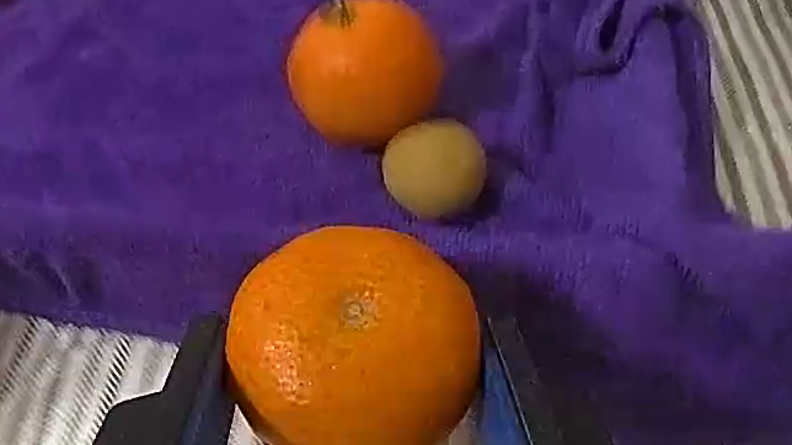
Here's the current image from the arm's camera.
closest between the purple towel at x=95, y=148 and the orange fruit at x=354, y=337 - The orange fruit
the orange fruit at x=354, y=337 span across - 3.7cm
point-to-point distance the purple towel at x=95, y=148–the orange fruit at x=354, y=337 - 15.5cm
